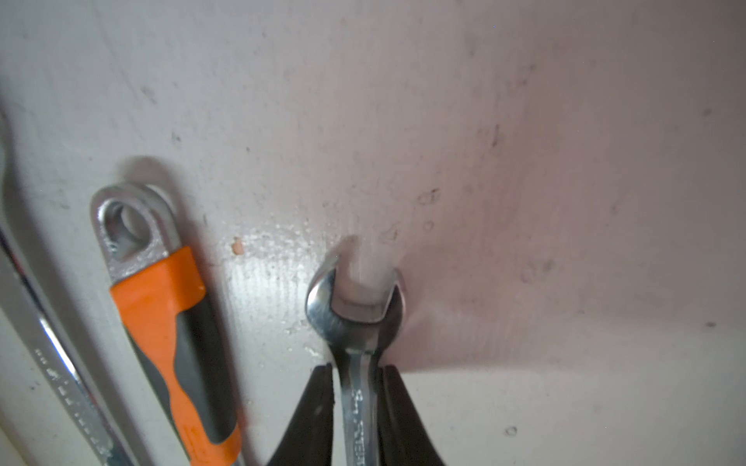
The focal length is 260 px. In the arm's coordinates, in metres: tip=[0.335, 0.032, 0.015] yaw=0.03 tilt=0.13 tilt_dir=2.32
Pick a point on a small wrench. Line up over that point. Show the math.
Small wrench: at (355, 307)
Spot straight below the gripper: (364, 381)
Offset right in the image ≈ -0.003 m
Offset up in the image ≈ 0.029 m
Image right, in the arm's axes = (cos(yaw), sin(yaw)) = (cos(0.03), sin(0.03)) = (1.000, 0.030)
Image up, in the arm's axes = (-sin(yaw), cos(yaw)) = (-0.030, 1.000)
Move = offset right × image right + offset up × image up = -0.003 × (1.000, 0.030) + 0.029 × (-0.030, 1.000) = (-0.004, 0.029) m
Target = tip + move = (0.335, 0.032) + (-0.004, 0.029) = (0.331, 0.061) m
Length of the move = √((-0.004)² + 0.029²) = 0.029 m
Lined up before moving (within 0.02 m)? 0.029 ≥ 0.02, so no
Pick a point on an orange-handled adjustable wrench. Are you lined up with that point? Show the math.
Orange-handled adjustable wrench: at (169, 342)
Spot straight below the gripper: (364, 381)
Offset right in the image ≈ -0.064 m
Offset up in the image ≈ 0.018 m
Image right, in the arm's axes = (cos(yaw), sin(yaw)) = (cos(0.03), sin(0.03)) = (1.000, 0.030)
Image up, in the arm's axes = (-sin(yaw), cos(yaw)) = (-0.030, 1.000)
Move = offset right × image right + offset up × image up = -0.064 × (1.000, 0.030) + 0.018 × (-0.030, 1.000) = (-0.065, 0.016) m
Target = tip + move = (0.335, 0.032) + (-0.065, 0.016) = (0.270, 0.048) m
Length of the move = √((-0.065)² + 0.016²) = 0.067 m
Lined up (within 0.02 m)? 0.067 ≥ 0.02, so no
